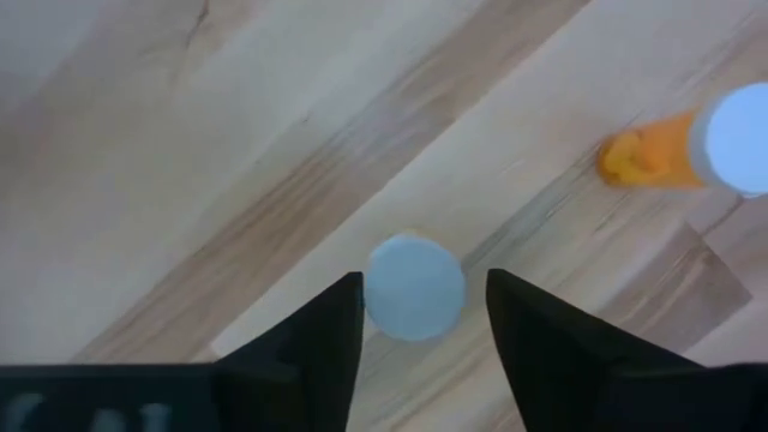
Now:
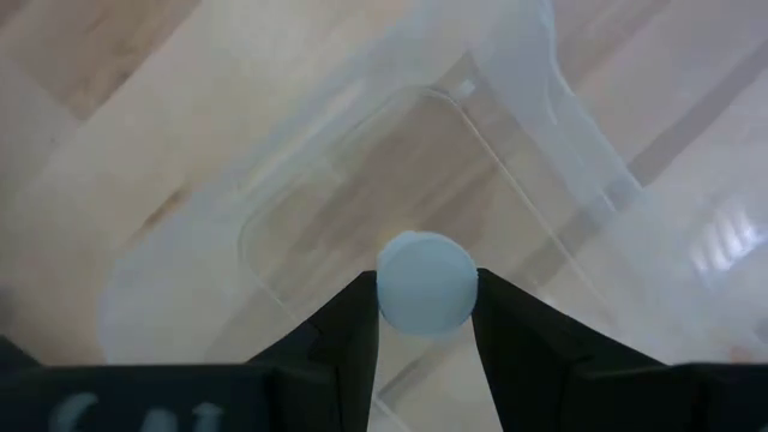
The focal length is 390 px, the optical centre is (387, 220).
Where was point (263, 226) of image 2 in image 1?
out of view
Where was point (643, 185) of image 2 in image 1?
out of view
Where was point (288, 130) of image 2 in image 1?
out of view
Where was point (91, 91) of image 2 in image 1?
out of view
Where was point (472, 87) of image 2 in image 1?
out of view
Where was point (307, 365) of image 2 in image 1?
on the gripper
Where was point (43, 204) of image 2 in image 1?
out of view
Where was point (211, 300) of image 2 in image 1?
out of view
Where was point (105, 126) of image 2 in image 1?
out of view
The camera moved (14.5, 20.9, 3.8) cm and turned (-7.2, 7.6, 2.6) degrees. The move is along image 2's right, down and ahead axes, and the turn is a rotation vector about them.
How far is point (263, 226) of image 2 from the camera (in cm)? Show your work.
In image 1: out of view, so can't triangulate
Depth by eye: about 17.5 cm
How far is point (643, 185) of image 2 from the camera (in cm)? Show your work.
In image 1: out of view, so can't triangulate
Depth by eye: about 18.4 cm
